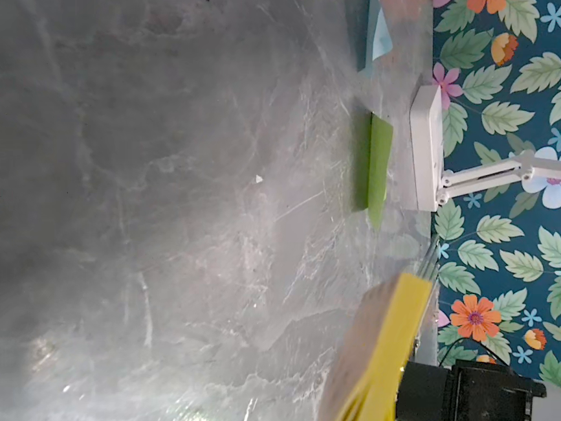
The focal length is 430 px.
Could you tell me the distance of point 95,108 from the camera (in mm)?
144

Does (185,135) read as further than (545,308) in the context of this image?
No

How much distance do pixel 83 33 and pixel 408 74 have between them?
0.394m

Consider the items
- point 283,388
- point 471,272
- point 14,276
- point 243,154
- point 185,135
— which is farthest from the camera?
point 471,272

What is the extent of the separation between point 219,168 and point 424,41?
0.428m

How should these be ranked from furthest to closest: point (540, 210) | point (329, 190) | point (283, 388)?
point (540, 210), point (329, 190), point (283, 388)

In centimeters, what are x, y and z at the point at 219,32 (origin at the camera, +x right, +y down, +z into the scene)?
(-2.4, -6.9, 19.2)

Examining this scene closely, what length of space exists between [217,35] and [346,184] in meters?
0.162

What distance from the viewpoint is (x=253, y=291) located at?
0.730ft

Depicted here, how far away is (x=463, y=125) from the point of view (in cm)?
64.5

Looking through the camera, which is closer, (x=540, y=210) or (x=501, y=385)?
(x=501, y=385)

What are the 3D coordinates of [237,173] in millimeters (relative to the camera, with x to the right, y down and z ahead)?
(-18, -15, 207)

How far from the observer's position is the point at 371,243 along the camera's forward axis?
390 millimetres

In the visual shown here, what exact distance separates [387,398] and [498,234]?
0.677 meters

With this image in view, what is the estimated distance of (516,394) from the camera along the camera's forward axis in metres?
0.370

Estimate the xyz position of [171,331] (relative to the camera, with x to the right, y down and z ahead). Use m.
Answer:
(-0.041, 0.045, 0.174)

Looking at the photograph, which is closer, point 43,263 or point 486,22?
point 43,263

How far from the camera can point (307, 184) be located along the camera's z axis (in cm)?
26.9

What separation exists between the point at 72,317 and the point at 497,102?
63.4 centimetres

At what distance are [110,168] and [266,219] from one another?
9.5cm

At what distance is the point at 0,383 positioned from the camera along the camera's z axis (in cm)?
12.2

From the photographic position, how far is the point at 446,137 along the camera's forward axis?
2.180ft

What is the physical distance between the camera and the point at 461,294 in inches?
28.81
